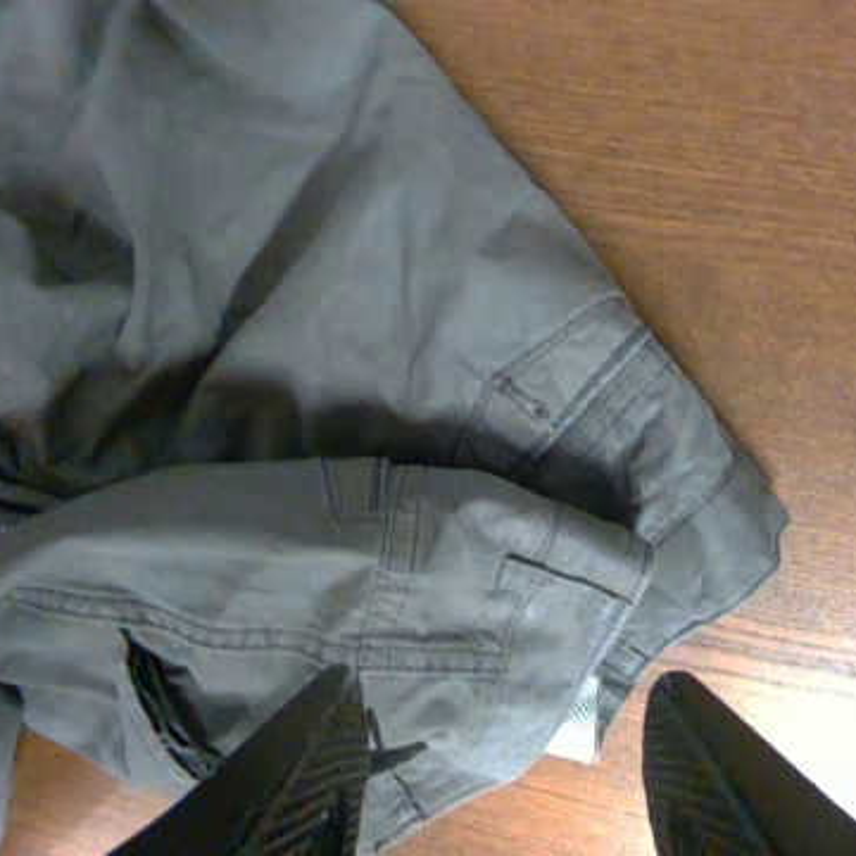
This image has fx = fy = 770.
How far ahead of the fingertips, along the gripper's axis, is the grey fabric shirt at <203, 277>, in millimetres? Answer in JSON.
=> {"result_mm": 241}
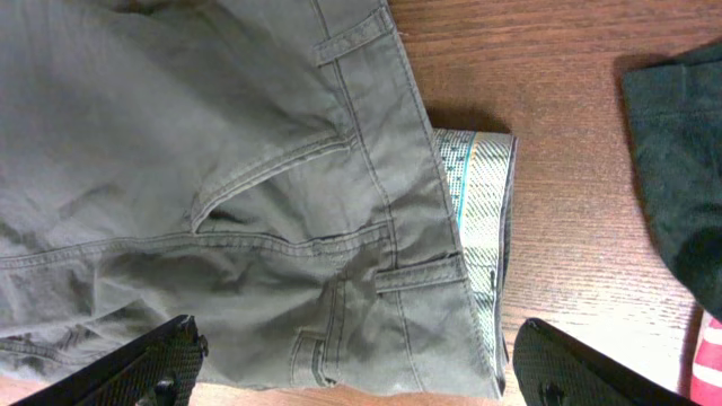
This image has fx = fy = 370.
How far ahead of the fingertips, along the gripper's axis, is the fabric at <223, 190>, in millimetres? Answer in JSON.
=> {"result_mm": 129}
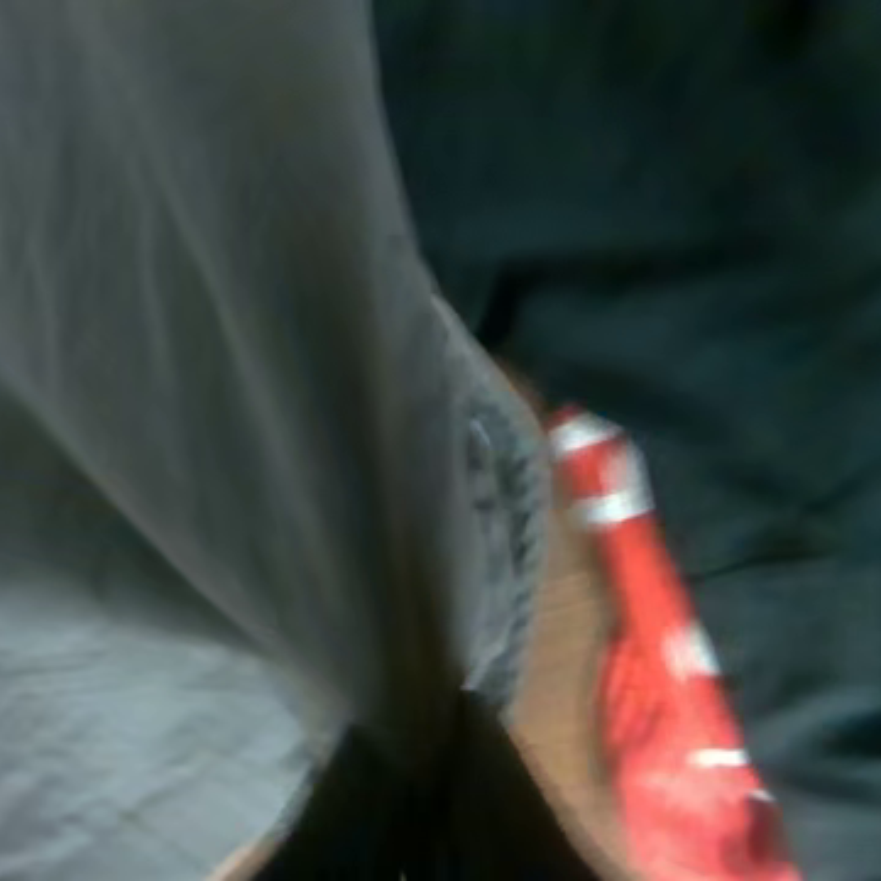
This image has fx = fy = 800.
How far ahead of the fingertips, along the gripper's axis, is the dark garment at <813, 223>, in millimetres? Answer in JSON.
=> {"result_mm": 107}
